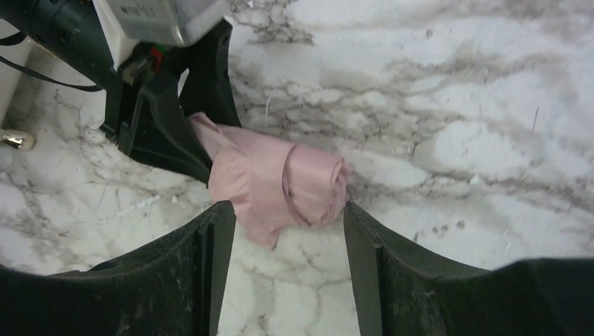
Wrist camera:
How far should the end effector advance along its axis to be level with the pink fabric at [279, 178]?
=> around 0.051 m
Which way, and how far, should the hand shift sideways to be centered on the pink fabric?
=> 0.009 m left
